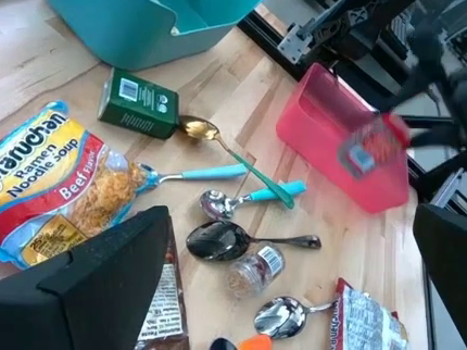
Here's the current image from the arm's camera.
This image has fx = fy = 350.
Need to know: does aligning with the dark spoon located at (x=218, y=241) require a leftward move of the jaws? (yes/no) Yes.
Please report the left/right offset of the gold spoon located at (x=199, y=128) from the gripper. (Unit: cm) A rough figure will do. Left by 9 cm.
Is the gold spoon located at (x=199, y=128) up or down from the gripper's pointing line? Down.
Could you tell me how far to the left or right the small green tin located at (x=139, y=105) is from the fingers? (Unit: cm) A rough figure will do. Left by 14 cm.
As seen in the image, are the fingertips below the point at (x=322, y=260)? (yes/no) No.
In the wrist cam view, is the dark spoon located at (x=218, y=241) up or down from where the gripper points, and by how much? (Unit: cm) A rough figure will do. Down by 16 cm.
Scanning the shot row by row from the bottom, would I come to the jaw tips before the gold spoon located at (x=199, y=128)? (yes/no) Yes.
